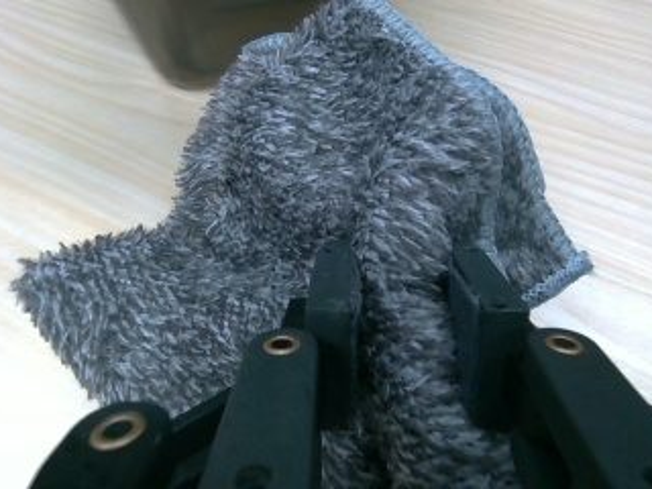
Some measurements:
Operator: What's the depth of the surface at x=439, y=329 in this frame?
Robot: 3.3 in
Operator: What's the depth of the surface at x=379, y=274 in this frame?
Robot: 3.5 in
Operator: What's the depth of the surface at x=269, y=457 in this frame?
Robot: 1.9 in
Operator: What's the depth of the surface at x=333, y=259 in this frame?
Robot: 3.5 in
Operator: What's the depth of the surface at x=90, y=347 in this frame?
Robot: 3.9 in
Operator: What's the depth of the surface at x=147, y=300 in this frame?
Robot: 4.4 in
